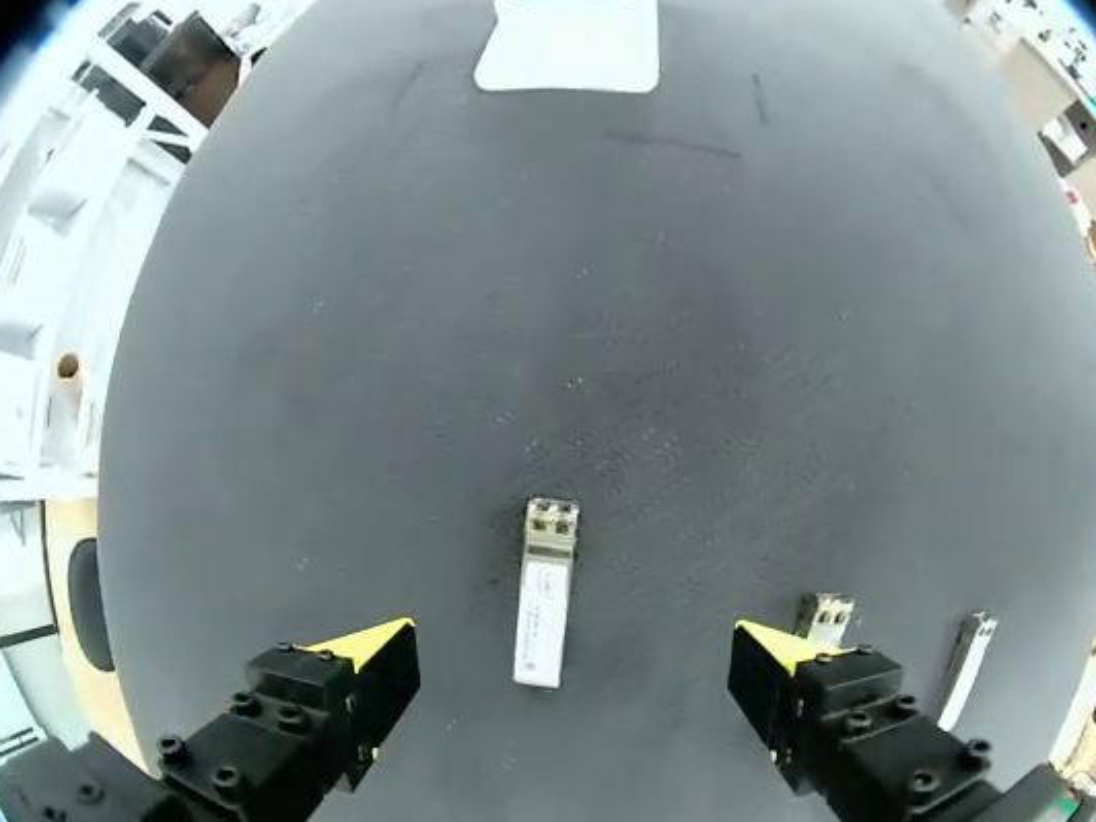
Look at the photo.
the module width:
1.4 cm
